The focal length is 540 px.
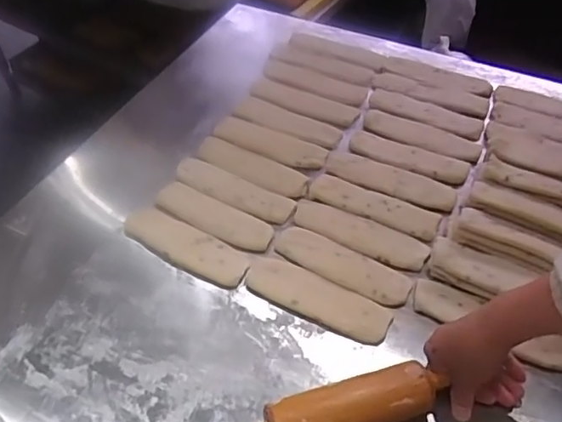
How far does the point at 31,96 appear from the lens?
2.105 metres

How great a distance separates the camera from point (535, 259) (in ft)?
2.169

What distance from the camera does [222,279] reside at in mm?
682

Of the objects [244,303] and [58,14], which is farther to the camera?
[58,14]

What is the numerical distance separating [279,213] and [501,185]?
0.310 meters

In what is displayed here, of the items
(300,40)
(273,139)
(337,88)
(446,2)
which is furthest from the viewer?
(446,2)

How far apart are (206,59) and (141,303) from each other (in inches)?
21.45

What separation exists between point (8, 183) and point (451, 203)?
1.995 meters

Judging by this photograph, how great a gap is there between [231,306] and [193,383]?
104mm

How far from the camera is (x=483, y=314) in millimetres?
514

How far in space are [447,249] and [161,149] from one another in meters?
0.468

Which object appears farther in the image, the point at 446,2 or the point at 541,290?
the point at 446,2

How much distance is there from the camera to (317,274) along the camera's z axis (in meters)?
0.683

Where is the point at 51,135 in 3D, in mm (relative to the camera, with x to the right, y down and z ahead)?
(-920, -302, 2148)

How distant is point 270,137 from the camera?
85.9 cm

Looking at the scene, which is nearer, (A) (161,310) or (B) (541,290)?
(B) (541,290)

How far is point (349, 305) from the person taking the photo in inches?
25.67

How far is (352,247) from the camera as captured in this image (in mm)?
710

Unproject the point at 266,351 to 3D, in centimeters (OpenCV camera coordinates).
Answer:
(-1.7, 16.3, 62.3)

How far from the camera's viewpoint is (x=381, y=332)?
629mm

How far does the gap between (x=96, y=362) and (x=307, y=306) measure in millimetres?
252

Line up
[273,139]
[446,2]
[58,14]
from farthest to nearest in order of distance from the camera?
1. [58,14]
2. [446,2]
3. [273,139]

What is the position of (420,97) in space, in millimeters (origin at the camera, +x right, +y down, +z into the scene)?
(240, -195, 915)
